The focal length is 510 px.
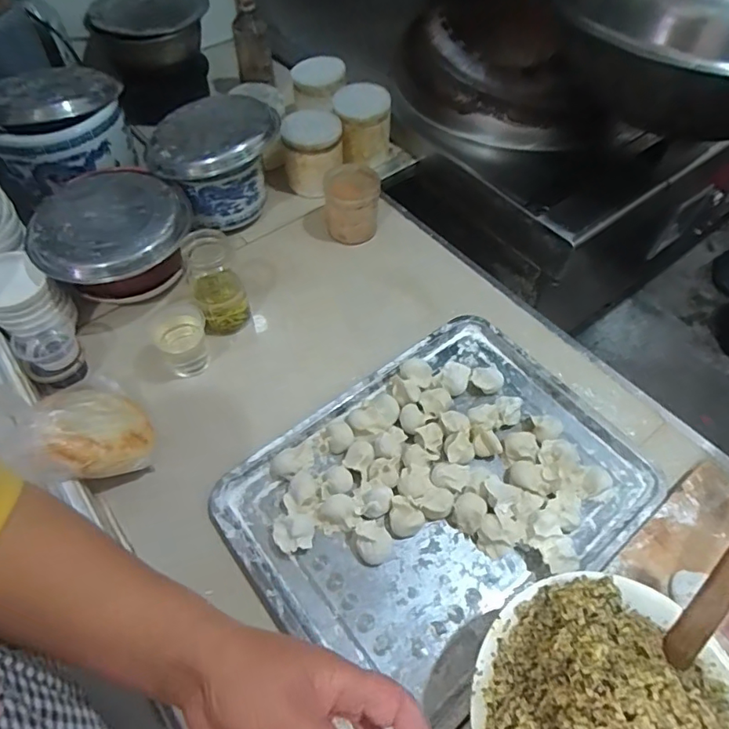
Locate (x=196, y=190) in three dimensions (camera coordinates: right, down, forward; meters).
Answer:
(-0.240, -0.249, 0.733)

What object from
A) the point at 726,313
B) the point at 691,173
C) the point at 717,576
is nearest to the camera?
the point at 717,576

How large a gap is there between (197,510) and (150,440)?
0.332 feet

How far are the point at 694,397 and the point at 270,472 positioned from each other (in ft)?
4.805

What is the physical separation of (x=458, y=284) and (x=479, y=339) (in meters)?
0.102

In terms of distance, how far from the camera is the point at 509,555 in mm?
549

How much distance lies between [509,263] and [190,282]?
537 mm

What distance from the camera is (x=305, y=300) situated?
75.6 cm

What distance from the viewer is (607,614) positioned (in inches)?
15.78

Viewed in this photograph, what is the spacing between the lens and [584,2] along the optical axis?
807 mm

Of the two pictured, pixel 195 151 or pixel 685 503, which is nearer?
pixel 685 503

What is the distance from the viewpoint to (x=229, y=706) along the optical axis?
267mm

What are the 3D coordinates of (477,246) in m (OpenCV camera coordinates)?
(0.207, -0.215, 0.939)

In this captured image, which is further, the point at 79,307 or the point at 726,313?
the point at 726,313

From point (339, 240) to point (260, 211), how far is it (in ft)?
0.442

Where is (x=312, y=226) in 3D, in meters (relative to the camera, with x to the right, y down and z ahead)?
(-0.086, -0.226, 0.846)

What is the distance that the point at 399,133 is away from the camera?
41.74 inches

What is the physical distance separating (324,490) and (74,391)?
0.977 feet

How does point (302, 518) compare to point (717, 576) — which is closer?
point (717, 576)

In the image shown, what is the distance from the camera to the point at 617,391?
2.242 ft

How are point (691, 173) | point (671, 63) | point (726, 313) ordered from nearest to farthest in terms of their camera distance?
point (671, 63)
point (691, 173)
point (726, 313)

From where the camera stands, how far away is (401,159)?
3.145 ft

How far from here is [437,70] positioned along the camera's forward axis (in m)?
1.001
